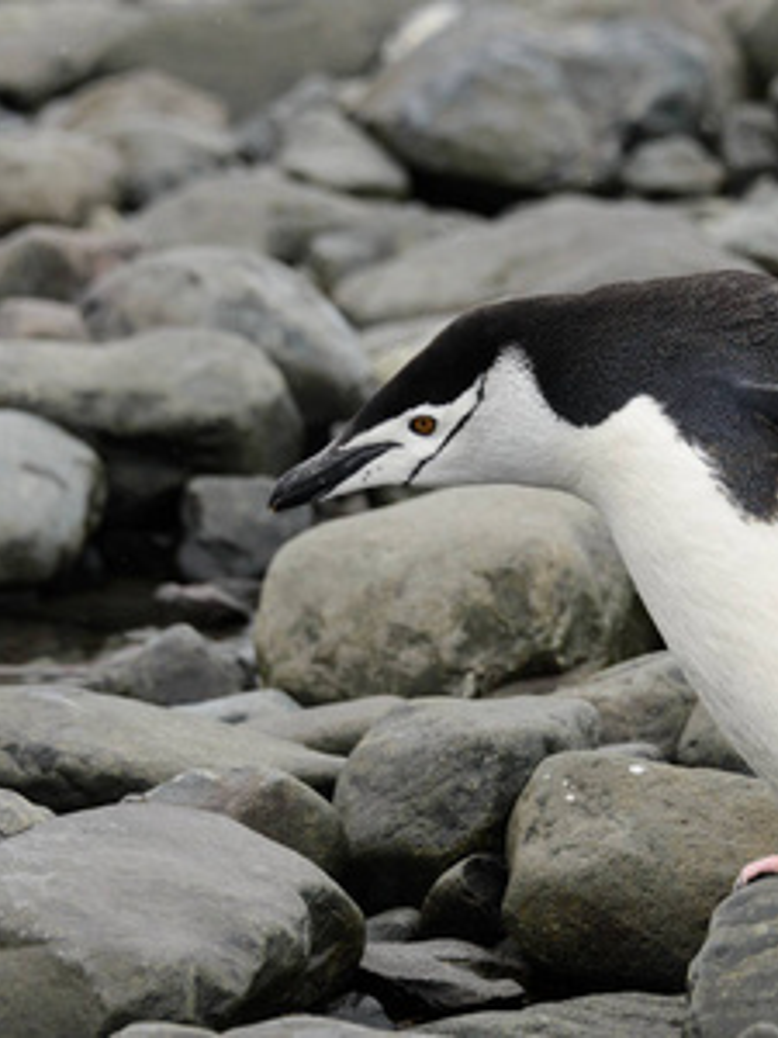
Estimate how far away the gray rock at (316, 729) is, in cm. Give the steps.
Opposite edges: (246, 726), (408, 699)
Physical size ~ 38.0 cm
Size in pixels = sqrt((408 - 246)**2 + (726 - 699)**2) = 164 px
Focal length ~ 4870 px
Distance from the camera = focal length * physical size / size in pixels = 4870 * 38.0 / 164 = 1128.4 cm
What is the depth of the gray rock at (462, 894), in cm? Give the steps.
Opposite edges: (481, 853), (481, 945)
Physical size ~ 18.2 cm
Size in pixels = 945 - 853 = 92 px
Distance from the camera = focal length * physical size / size in pixels = 4870 * 18.2 / 92 = 963.4 cm
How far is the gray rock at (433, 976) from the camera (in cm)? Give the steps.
Opposite edges: (363, 978), (522, 974)
Physical size ~ 29.2 cm
Size in pixels = sqrt((522 - 363)**2 + (978 - 974)**2) = 159 px
Distance from the camera = focal length * physical size / size in pixels = 4870 * 29.2 / 159 = 894.4 cm
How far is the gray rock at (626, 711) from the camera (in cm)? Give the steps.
Opposite edges: (557, 691), (696, 700)
Physical size ~ 31.4 cm
Size in pixels = sqrt((696 - 557)**2 + (700 - 691)**2) = 139 px
Distance from the camera = focal length * physical size / size in pixels = 4870 * 31.4 / 139 = 1100.1 cm
